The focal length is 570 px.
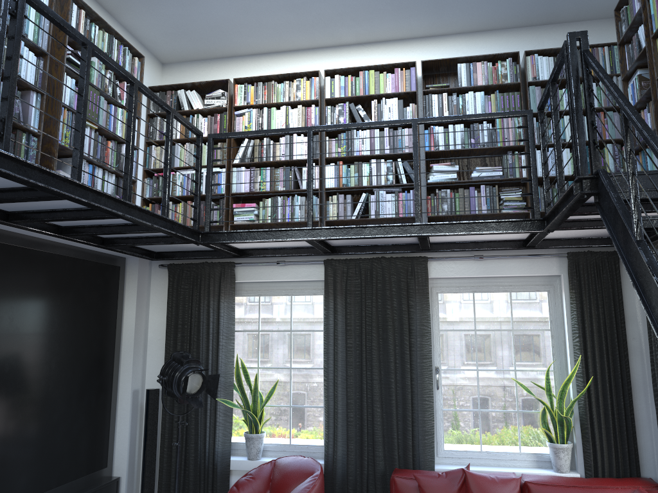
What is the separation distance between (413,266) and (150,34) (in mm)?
3313

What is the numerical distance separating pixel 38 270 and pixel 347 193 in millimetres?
2643

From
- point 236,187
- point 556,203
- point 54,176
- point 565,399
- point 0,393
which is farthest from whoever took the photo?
point 236,187

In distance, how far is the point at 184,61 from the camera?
19.7ft

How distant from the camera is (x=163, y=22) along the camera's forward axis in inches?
206

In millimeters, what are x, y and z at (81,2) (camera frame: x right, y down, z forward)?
(-1836, -1642, 4230)

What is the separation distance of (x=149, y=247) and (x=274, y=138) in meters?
1.56

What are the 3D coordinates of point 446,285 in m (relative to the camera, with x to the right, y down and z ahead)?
(1.06, 0.56, 5.17)

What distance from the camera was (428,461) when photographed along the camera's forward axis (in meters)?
4.71

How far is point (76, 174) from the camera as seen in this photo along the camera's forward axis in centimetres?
306

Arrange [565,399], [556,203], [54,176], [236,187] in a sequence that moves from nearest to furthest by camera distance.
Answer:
[54,176], [556,203], [565,399], [236,187]

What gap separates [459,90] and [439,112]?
0.28 m

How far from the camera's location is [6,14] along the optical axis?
2592 millimetres

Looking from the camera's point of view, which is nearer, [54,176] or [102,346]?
[54,176]

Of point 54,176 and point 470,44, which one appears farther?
point 470,44

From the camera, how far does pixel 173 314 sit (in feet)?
17.6

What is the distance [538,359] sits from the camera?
491 cm

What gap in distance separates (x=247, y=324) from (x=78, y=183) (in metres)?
2.79

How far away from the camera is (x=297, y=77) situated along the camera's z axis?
18.0ft

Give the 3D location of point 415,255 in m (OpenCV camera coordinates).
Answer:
(0.78, 0.29, 5.14)

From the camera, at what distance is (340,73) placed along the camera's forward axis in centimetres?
540

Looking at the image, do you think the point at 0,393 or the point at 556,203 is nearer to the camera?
the point at 556,203

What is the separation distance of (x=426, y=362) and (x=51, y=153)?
3.33m
